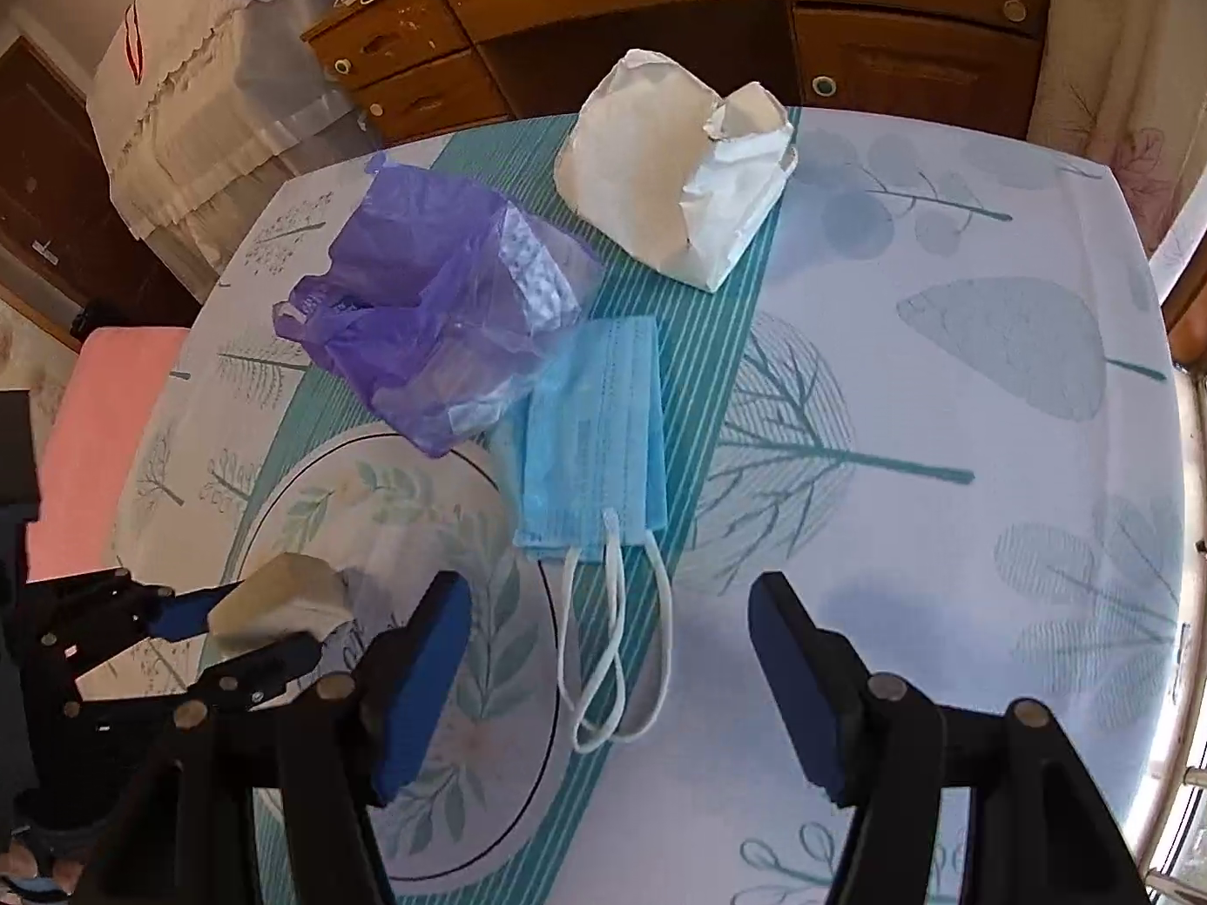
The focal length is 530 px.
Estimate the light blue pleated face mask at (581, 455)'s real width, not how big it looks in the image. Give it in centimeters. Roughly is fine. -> Roughly 4 cm.
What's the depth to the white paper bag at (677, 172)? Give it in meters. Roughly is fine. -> 0.16 m from the camera.
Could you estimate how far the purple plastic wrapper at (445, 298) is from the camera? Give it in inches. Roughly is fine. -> The purple plastic wrapper at (445, 298) sits about 6 in away.
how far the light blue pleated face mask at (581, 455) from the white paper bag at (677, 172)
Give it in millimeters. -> It comes to 100 mm.
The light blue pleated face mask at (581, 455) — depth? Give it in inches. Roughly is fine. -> Somewhere near 7 in.
